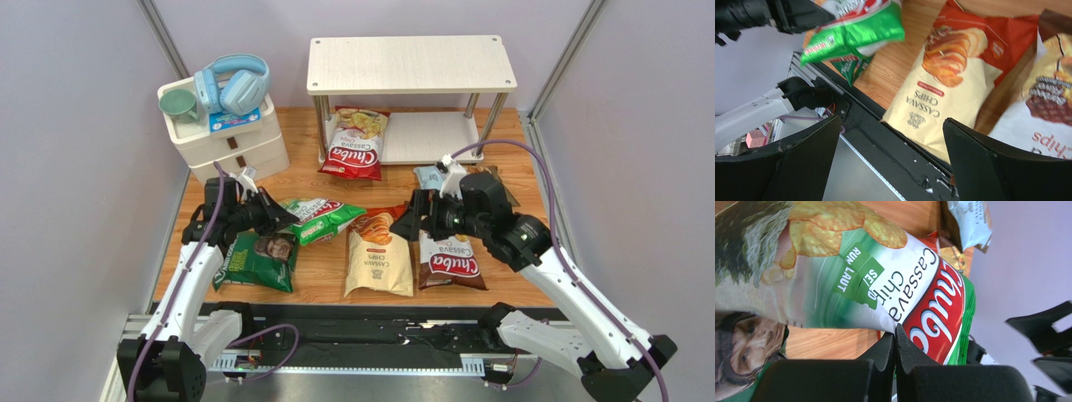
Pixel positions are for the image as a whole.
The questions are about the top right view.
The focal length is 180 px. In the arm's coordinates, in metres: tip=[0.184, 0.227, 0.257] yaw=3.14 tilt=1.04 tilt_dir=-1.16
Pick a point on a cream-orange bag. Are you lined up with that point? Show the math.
Cream-orange bag: pixel (950, 83)
Going straight down, the gripper lands at: (963, 111)
Error right in the picture ≈ -0.001 m
Error up in the picture ≈ 0.046 m
Picture right, in the arm's axes = (cos(yaw), sin(yaw)) = (cos(3.14), sin(3.14)) = (-1.000, 0.002)
Picture up, in the arm's axes = (-sin(yaw), cos(yaw)) = (-0.002, -1.000)
Move = error right × picture right + error up × picture up = -0.001 × (-1.000, 0.002) + 0.046 × (-0.002, -1.000) = (0.001, -0.046) m
New position = tip + move = (0.184, 0.227) + (0.001, -0.046) = (0.185, 0.181) m
Length of the move = √(0.001² + (-0.046)²) = 0.046 m
Lined up (within 0.02 m)? 0.046 ≥ 0.02, so no
